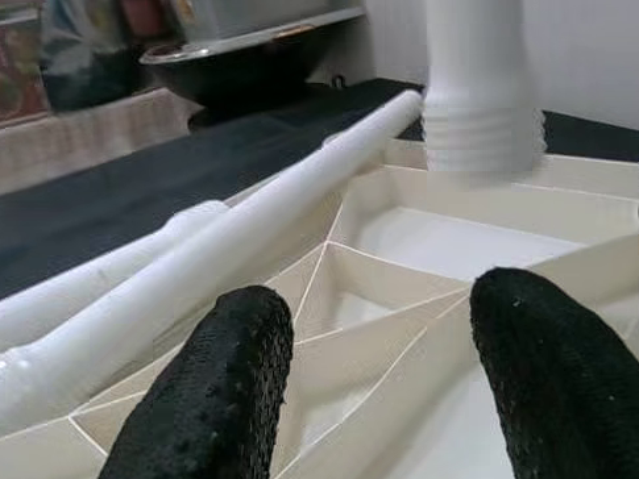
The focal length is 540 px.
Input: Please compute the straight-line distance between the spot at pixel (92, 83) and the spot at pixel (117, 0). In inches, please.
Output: Approx. 6.4in.
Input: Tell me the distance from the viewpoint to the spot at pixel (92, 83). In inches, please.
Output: Approx. 41.1in.
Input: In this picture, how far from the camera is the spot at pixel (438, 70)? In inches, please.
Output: Approx. 5.8in.
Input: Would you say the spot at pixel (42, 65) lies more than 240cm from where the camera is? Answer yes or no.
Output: No.
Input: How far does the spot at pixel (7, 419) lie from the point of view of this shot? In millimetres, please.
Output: Approx. 227mm.
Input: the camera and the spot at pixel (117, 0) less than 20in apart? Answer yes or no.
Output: No.
